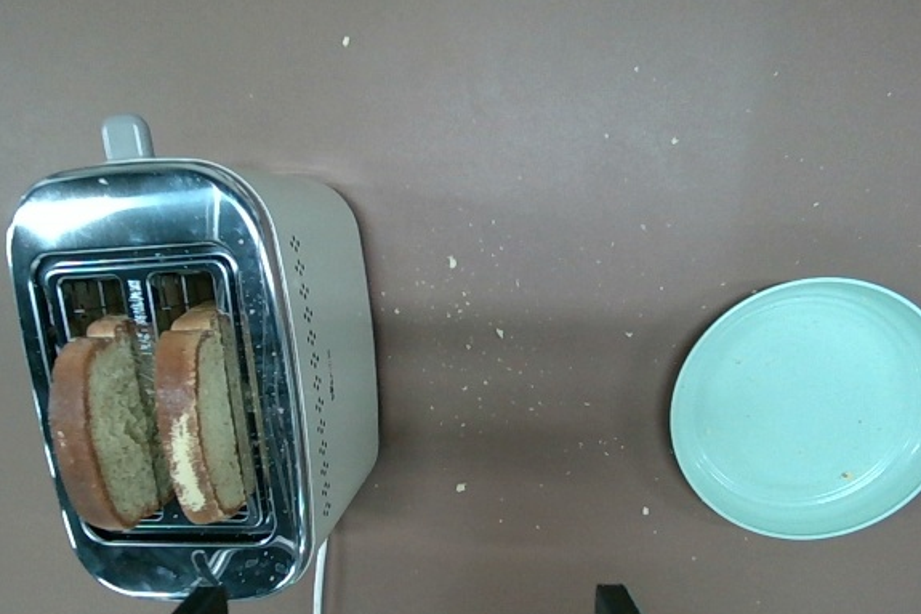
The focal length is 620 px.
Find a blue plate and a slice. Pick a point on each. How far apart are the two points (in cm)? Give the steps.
Blue plate: pixel (812, 419), depth ≈ 46.5 cm
Slice: pixel (101, 427), depth ≈ 29.5 cm
Offset across the image ≈ 44.0 cm
Depth offset = 46.5 - 29.5 = 17.0 cm
Straight-line distance = sqrt(offset across the image^2 + depth offset^2) = sqrt(44.0^2 + 17.0^2) = 47.2 cm
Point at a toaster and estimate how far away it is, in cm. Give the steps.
Pixel: (140, 236)
Edges: (172, 159), (231, 597)
Apparent size = sqrt((231 - 172)^2 + (597 - 159)^2) = 442 px
Real size ≈ 24.1 cm
Distance = focal length * real size / apparent size = 620 * 24.1 / 442 = 33.8 cm
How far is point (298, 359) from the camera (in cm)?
33.2
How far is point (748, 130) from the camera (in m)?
0.431
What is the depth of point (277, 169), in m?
0.478
